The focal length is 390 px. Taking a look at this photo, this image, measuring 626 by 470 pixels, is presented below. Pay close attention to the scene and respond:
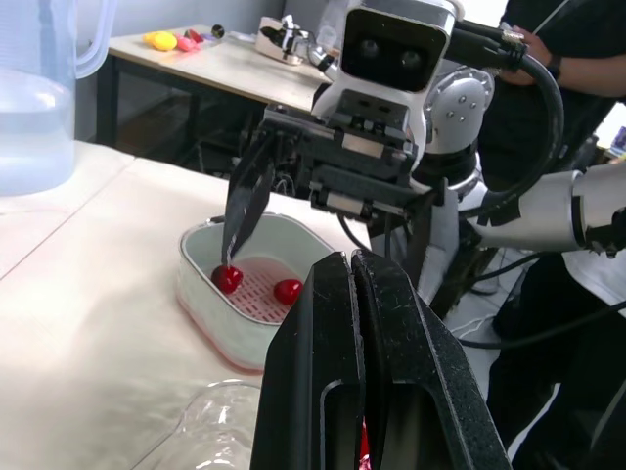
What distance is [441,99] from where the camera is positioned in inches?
9.55

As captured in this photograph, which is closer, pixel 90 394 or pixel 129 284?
pixel 90 394

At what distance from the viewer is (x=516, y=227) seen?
315mm

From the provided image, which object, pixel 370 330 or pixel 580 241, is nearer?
pixel 370 330

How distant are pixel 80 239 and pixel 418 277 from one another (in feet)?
1.32

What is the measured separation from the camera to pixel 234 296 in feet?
1.28

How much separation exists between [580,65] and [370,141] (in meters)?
0.95

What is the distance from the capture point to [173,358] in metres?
0.33

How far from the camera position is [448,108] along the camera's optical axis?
24.8 centimetres

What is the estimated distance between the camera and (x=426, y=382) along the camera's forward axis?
57 millimetres

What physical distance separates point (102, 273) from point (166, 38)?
1.05 metres

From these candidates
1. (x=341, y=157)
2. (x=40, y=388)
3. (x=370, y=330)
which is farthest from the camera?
(x=40, y=388)

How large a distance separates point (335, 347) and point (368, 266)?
0.078 feet

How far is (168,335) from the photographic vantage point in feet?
1.14

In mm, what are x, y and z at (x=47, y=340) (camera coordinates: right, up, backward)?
(-219, -87, -312)

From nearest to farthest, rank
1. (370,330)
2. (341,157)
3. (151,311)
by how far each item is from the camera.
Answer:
(370,330), (341,157), (151,311)

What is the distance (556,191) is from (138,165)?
55.5 centimetres

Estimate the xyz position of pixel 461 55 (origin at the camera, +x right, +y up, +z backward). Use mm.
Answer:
(67, 82, -176)

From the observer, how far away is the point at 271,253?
45.0cm

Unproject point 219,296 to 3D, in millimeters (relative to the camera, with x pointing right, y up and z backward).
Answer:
(-74, -48, -300)

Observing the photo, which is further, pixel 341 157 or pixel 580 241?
pixel 580 241

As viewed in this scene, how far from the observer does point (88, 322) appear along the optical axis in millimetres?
337

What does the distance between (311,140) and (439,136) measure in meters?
0.13
